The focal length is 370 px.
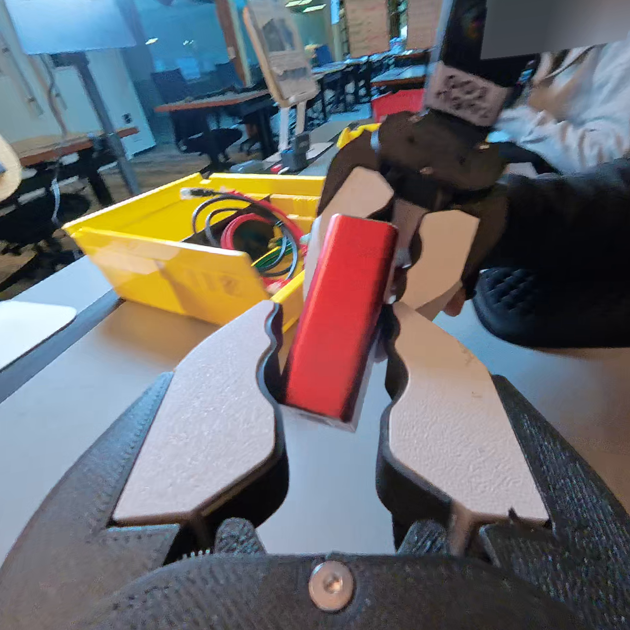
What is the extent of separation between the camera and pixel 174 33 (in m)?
5.00

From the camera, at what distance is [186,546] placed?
61 millimetres

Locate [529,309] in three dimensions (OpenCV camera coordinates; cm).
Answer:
(19.5, -0.4, 32.7)

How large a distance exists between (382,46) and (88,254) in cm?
236.0

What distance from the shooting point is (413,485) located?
6.5 cm

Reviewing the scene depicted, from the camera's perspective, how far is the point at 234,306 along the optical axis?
37.1 cm

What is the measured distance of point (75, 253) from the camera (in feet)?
7.56

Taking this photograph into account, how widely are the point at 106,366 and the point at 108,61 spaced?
256.79 inches

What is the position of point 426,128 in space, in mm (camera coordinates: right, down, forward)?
(64, -104, 212)

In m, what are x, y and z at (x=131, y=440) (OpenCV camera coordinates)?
(-0.037, 0.026, 0.076)

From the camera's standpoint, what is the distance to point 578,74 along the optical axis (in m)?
0.81

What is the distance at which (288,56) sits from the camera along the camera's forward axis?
111.5 centimetres

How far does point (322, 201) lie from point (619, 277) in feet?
1.07

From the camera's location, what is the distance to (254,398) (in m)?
0.09

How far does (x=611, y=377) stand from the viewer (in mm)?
273
